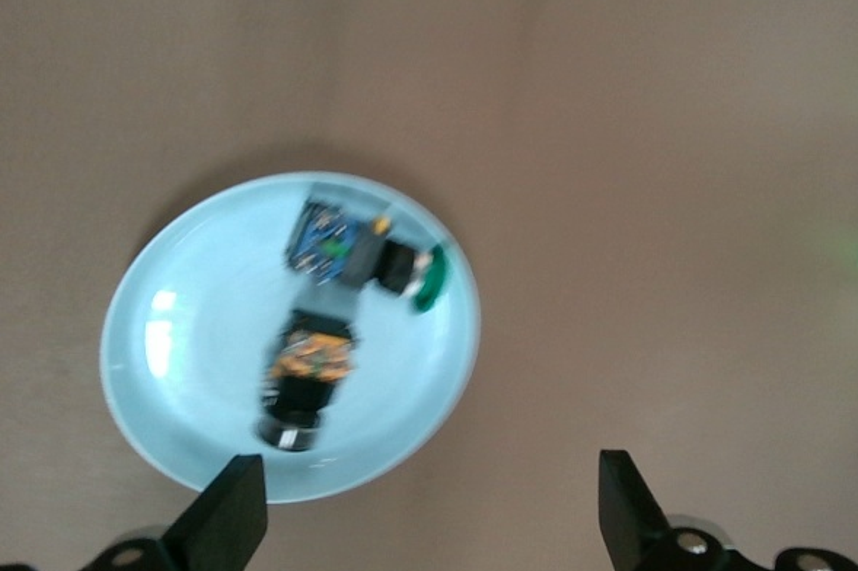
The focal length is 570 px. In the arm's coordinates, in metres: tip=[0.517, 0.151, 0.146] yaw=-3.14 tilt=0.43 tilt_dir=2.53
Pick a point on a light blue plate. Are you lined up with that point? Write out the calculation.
Light blue plate: at (201, 302)
Spot straight below the gripper: (355, 295)
Offset right in the image ≈ -0.072 m
Offset up in the image ≈ -0.003 m
Image right, in the arm's axes = (cos(yaw), sin(yaw)) = (cos(-3.14), sin(-3.14)) = (-1.000, -0.002)
Image up, in the arm's axes = (-sin(yaw), cos(yaw)) = (0.002, -1.000)
Move = offset right × image right + offset up × image up = -0.072 × (-1.000, -0.002) + (-0.003) × (0.002, -1.000) = (0.072, 0.003) m
New position = tip + move = (0.517, 0.151) + (0.072, 0.003) = (0.589, 0.154) m
Length of the move = √(0.072² + 0.003²) = 0.072 m
Lined up (within 0.02 m)? 0.072 ≥ 0.02, so no
